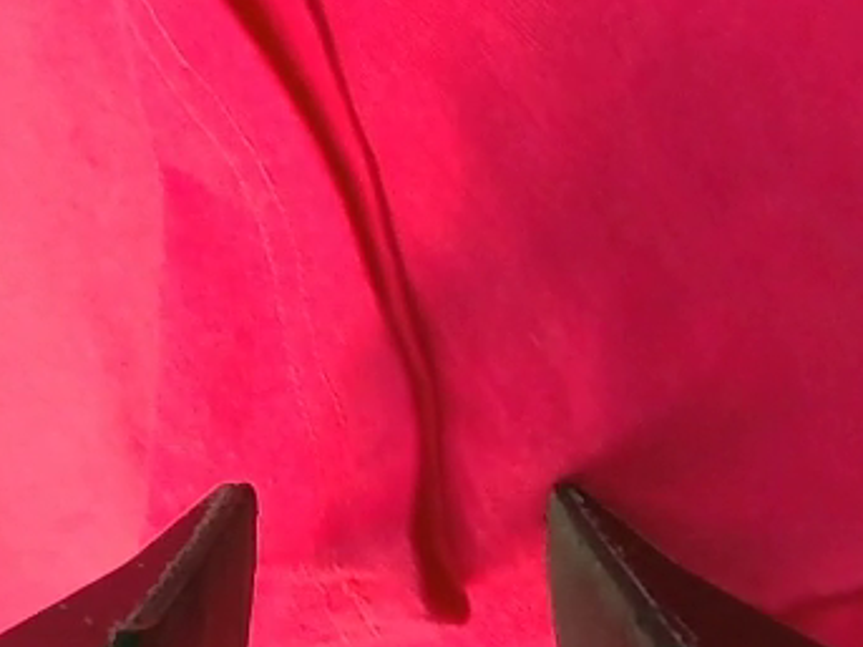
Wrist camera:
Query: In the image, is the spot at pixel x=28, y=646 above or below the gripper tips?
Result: below
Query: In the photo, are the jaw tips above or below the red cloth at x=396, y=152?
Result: below
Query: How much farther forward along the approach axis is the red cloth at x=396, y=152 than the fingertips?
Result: 3.6 centimeters
